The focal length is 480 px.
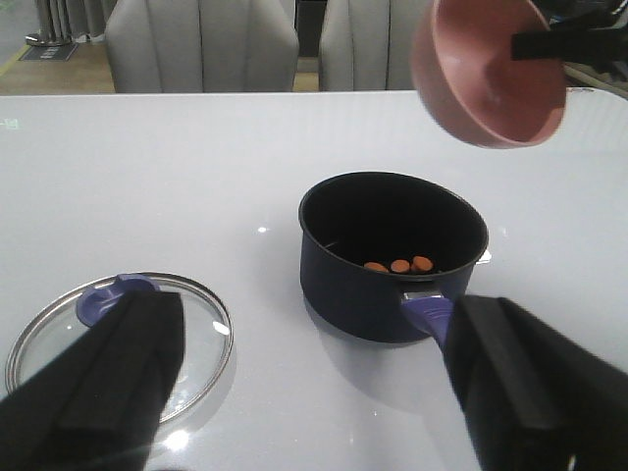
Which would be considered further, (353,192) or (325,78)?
(325,78)

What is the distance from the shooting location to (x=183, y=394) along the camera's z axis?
37.2 cm

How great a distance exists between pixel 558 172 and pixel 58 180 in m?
0.698

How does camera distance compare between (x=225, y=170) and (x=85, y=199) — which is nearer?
(x=85, y=199)

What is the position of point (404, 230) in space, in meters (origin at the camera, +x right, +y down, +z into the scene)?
(0.098, 0.018, 0.526)

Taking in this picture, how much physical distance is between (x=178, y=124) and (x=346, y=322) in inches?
19.47

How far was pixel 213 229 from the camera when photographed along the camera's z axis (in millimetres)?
549

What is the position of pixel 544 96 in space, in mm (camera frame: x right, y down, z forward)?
(173, -88, 366)

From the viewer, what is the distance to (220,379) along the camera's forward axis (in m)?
0.388

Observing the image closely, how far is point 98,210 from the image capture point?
0.565 m

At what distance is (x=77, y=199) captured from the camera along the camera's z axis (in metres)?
0.581

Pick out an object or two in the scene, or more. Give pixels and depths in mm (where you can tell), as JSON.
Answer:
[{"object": "glass lid", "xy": [196, 341]}, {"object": "dark pot", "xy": [392, 253], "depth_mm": 533}]

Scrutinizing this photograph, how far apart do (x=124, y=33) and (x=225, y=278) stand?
0.864 m

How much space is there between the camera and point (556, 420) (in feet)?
0.246

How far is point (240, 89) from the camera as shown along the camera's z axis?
1289 mm

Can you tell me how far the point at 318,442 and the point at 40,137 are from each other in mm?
598

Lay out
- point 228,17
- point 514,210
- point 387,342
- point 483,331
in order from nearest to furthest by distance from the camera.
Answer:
point 483,331 < point 387,342 < point 514,210 < point 228,17

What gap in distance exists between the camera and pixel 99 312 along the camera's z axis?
1.195 ft
